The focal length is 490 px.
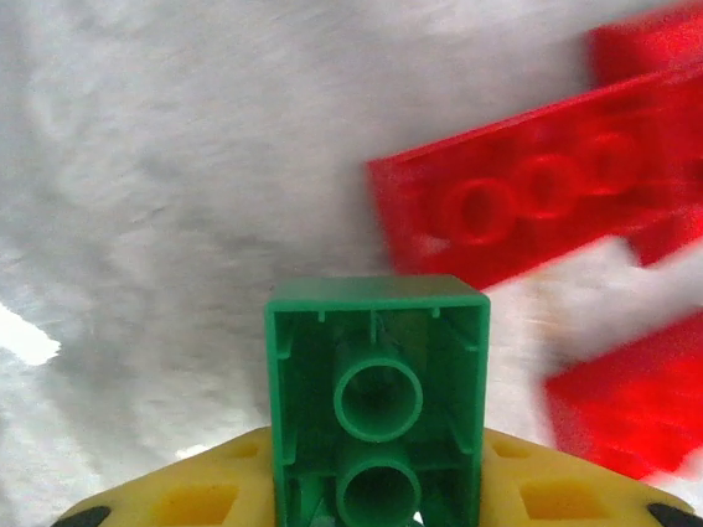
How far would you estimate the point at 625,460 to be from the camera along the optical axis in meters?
0.12

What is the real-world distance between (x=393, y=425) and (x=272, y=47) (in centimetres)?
7.9

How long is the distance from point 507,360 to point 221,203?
8.4 cm

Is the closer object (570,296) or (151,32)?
(151,32)

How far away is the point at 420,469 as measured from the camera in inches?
3.01

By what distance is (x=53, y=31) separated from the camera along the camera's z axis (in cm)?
9.3

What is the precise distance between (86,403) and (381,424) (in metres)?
0.07

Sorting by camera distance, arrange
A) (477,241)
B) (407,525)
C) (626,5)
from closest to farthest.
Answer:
1. (407,525)
2. (477,241)
3. (626,5)

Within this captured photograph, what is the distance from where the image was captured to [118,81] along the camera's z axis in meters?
0.10

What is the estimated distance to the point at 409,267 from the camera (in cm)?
10.7

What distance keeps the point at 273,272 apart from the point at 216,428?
3.8 centimetres

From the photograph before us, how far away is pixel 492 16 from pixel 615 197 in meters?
0.05

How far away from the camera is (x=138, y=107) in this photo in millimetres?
98

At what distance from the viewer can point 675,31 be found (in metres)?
0.11

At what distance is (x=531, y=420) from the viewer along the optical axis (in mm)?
135

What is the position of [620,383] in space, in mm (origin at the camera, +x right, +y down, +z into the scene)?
(71, 32, 125)

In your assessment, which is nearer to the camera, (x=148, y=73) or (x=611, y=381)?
(x=148, y=73)

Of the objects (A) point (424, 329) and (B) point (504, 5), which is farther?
(B) point (504, 5)

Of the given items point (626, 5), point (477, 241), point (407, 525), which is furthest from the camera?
point (626, 5)

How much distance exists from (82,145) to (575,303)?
12.6 cm

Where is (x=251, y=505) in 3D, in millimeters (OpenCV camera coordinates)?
(-13, 32, 63)

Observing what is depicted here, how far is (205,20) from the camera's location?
9.9cm

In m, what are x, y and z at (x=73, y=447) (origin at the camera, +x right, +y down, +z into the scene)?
(-0.059, 0.039, 0.104)
